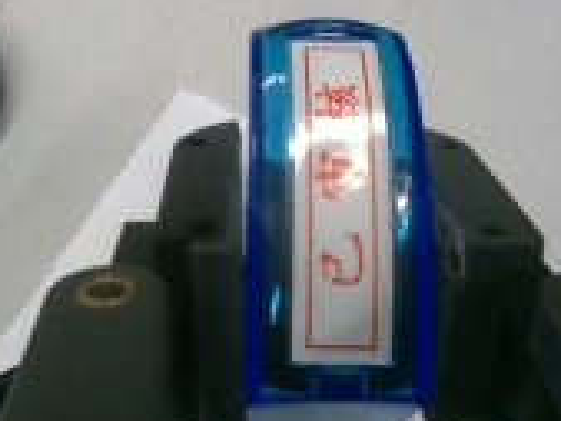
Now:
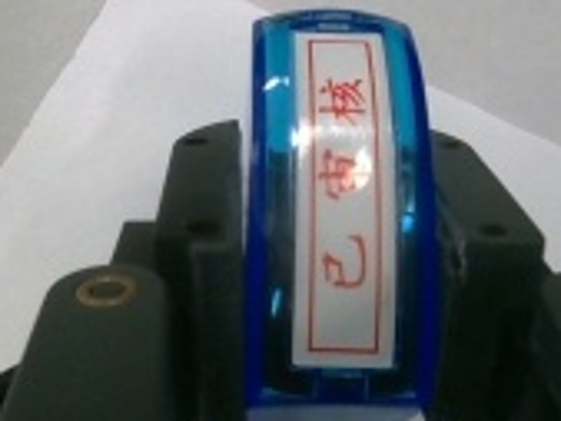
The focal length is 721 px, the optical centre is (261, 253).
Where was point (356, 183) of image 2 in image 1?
moved
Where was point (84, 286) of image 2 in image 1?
on the gripper
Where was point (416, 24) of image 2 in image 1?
hidden
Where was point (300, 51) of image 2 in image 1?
moved
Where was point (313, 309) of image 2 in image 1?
moved
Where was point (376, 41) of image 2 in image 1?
moved
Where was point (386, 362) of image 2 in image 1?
moved
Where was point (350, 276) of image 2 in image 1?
moved
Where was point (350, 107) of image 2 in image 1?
moved
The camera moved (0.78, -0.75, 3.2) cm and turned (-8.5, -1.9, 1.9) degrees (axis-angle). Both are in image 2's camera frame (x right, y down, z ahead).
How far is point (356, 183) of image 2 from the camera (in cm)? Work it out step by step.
Match in image 1: it moved, so can't triangulate
Estimated depth ≈ 8.8 cm
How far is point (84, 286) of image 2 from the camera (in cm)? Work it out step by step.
Match in image 1: it moves with the camera, so can't triangulate
Estimated depth ≈ 7.7 cm
